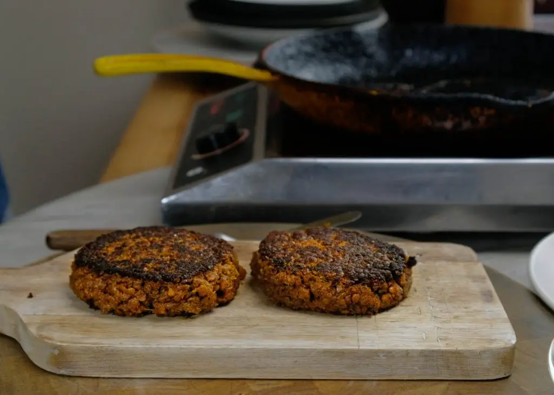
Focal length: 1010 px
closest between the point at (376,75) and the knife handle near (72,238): the knife handle near (72,238)
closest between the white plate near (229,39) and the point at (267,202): the point at (267,202)
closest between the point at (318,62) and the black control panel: the black control panel
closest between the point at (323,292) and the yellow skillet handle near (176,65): the point at (323,292)
